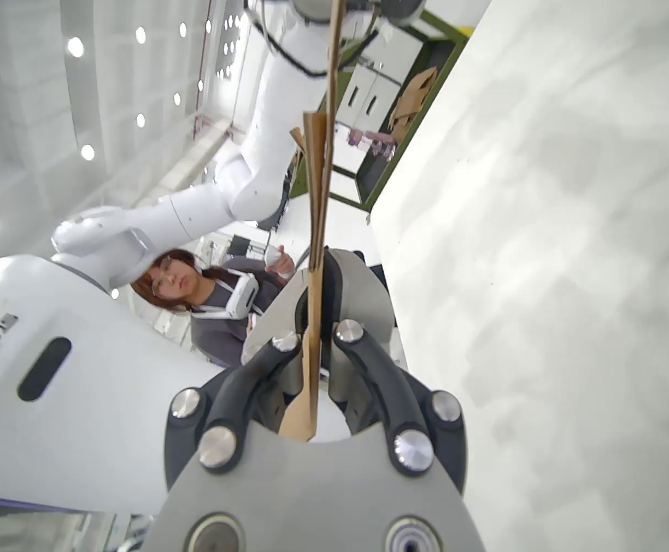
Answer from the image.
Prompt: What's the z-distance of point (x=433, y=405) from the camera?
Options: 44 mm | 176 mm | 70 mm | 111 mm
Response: 70 mm

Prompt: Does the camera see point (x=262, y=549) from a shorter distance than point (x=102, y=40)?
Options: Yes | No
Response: Yes

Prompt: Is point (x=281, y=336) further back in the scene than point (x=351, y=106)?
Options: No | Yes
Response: No

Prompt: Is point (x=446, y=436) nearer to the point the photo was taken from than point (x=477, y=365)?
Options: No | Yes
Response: Yes

